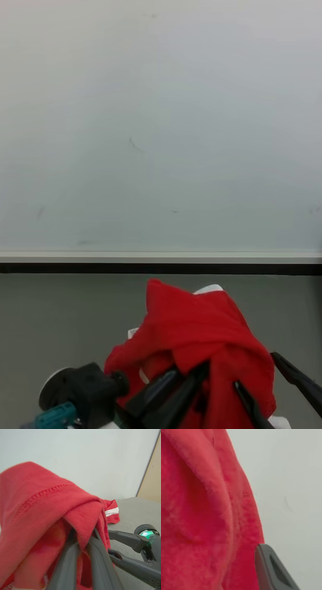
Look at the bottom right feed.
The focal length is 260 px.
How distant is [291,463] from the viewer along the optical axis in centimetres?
61.9

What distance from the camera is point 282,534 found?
678 millimetres

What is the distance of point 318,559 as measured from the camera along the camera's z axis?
0.646 m

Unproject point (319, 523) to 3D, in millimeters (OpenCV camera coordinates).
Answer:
(180, 33, 620)

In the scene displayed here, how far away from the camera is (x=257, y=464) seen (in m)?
0.665

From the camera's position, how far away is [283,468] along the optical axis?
0.631 m

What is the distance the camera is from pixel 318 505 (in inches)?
24.06

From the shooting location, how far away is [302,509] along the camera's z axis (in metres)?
0.633

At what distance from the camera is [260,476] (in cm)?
66.9

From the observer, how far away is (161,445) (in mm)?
96
